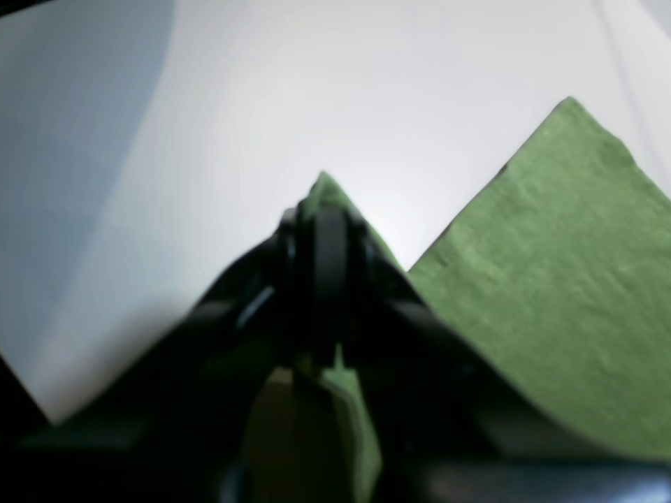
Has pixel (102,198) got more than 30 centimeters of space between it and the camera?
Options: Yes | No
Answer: No
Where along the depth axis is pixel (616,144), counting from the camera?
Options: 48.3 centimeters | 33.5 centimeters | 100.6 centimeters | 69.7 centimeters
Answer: 33.5 centimeters
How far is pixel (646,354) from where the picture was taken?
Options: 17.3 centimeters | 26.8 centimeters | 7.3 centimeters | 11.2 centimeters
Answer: 26.8 centimeters
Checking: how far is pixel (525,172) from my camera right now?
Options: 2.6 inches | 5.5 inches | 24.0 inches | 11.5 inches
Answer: 11.5 inches
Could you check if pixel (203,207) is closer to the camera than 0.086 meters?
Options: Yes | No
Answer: No
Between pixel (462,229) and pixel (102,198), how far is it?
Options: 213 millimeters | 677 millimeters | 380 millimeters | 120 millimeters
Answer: 213 millimeters
